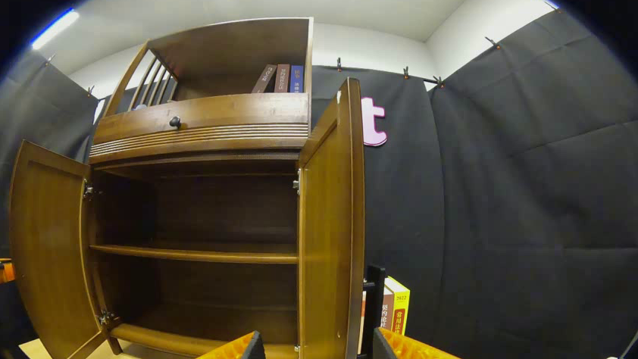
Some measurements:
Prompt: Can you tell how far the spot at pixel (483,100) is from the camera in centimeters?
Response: From the lens, the spot at pixel (483,100) is about 90 cm away.

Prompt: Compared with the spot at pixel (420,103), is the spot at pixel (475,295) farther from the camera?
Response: No.

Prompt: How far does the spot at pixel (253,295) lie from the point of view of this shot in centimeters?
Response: The spot at pixel (253,295) appears at a camera distance of 68 cm.

